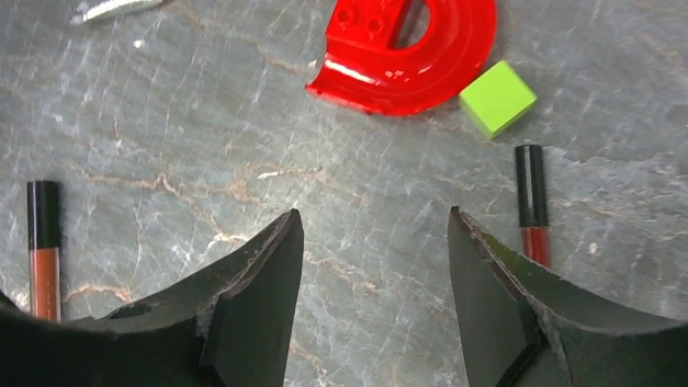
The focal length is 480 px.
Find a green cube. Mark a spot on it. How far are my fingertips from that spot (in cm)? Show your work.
Where the fingertips would meet: pixel (374, 221), depth ≈ 15.0 cm
Green cube: pixel (496, 100), depth ≈ 21.3 cm
Forward = object depth - fingertip depth = 21.3 - 15.0 = 6.3 cm
Right of the fingertips ≈ 5.4 cm
Down from the fingertips ≈ -4.7 cm
Total distance = √(forward² + right² + down²) = √(6.3² + 5.4² + (-4.7)²) = 9.5 cm
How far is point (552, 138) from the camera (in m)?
0.231
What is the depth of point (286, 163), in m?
0.251
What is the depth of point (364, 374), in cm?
23.4
